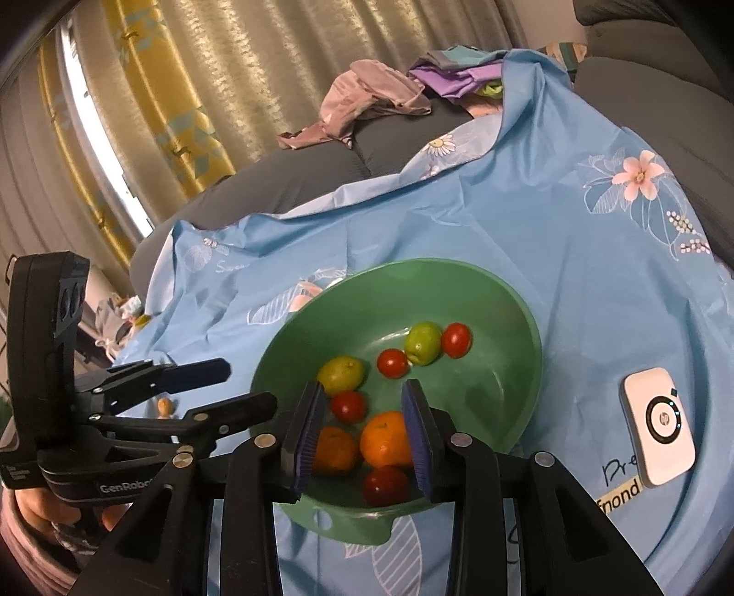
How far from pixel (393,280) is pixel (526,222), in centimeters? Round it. Approximately 27 cm.
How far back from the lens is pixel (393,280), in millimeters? Approximately 255 mm.
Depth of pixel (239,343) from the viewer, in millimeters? Approximately 377 mm.
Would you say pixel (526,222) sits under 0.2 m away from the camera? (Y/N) N.
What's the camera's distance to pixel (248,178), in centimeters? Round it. Approximately 59 cm.
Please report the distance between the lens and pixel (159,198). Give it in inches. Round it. Approximately 34 in.
